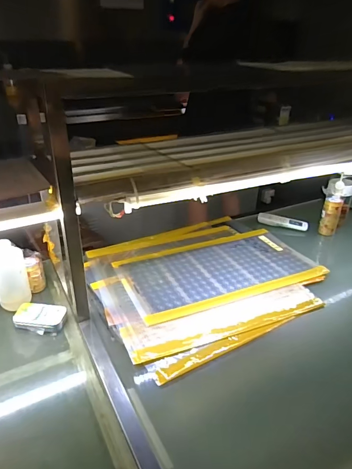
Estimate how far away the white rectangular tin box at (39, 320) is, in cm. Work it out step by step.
Edges: (12, 316), (65, 321)
Physical size ≈ 11.8 cm
Apparent size = √((65 - 12)² + (321 - 316)²) = 53 px
Focal length ≈ 350 px
Distance = focal length · physical size / apparent size = 350 · 11.8 / 53 = 77.9 cm
